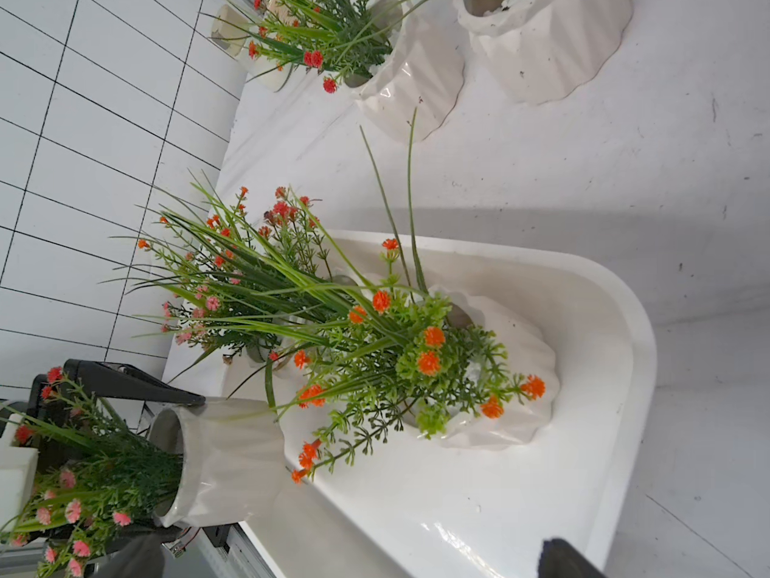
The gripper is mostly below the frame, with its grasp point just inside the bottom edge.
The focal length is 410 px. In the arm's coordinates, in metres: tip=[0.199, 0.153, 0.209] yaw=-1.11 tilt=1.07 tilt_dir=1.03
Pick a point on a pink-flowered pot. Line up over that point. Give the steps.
Pink-flowered pot: at (222, 461)
Going straight down, the gripper lands at: (598, 527)
Gap right in the image ≈ -0.204 m
Gap up in the image ≈ 0.034 m
Image right, in the arm's axes = (cos(yaw), sin(yaw)) = (cos(-1.11), sin(-1.11)) = (0.445, -0.896)
Image up, in the arm's axes = (-sin(yaw), cos(yaw)) = (0.896, 0.445)
Move = gap right × image right + gap up × image up = -0.204 × (0.445, -0.896) + 0.034 × (0.896, 0.445) = (-0.060, 0.198) m
New position = tip + move = (0.199, 0.153) + (-0.060, 0.198) = (0.139, 0.351) m
Distance to move = √((-0.060)² + 0.198²) = 0.207 m
Lined up to begin with (within 0.02 m)? 0.207 ≥ 0.02, so no
